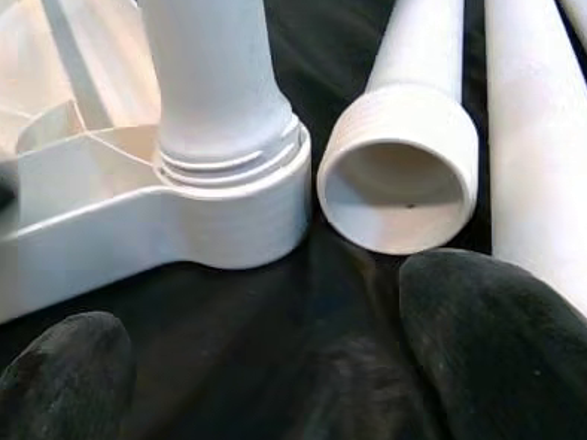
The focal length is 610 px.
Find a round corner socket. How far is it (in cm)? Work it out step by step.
Location: (403, 134)
Edges: (319, 170), (477, 170)
Size in the image = 477 − 319 = 158 px
Physical size ≈ 4.4 cm
Distance from the camera = focal length × physical size ÷ size in the image = 610 × 4.4 ÷ 158 = 17.0 cm
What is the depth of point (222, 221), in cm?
18.1
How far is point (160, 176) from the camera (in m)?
0.18
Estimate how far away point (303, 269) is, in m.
0.20
